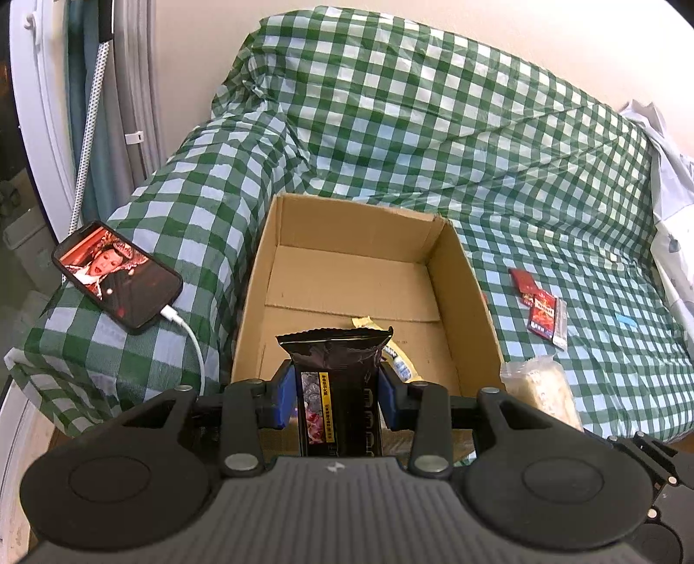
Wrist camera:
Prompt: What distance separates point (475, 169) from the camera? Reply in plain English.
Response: Maybe 67.4 cm.

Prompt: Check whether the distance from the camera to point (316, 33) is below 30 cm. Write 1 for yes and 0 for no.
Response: 0

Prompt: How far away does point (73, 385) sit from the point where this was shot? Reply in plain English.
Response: The camera is 24.0 cm from point (73, 385).

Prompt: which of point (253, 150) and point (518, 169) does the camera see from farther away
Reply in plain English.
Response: My answer is point (518, 169).

